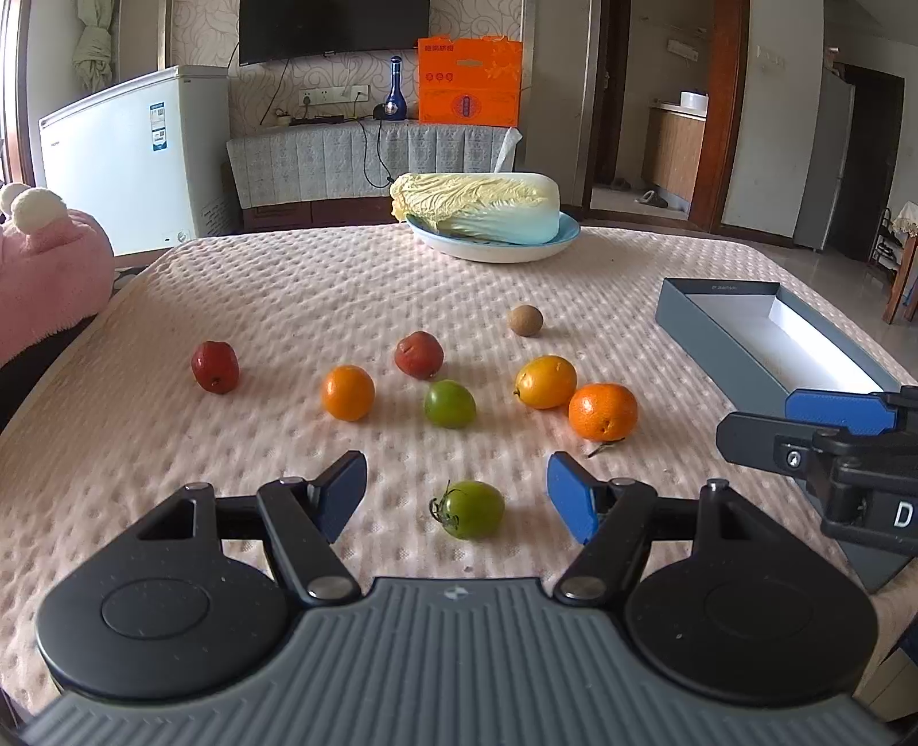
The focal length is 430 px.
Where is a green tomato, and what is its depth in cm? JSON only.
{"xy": [471, 509], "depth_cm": 17.3}
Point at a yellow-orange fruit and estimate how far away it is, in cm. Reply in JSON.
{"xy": [545, 381], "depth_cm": 24.6}
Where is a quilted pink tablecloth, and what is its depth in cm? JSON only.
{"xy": [286, 299], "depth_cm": 36.6}
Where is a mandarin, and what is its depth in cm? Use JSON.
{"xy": [603, 411], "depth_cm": 21.7}
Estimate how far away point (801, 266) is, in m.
2.14
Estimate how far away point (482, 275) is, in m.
0.42
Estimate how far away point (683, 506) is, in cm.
8.5
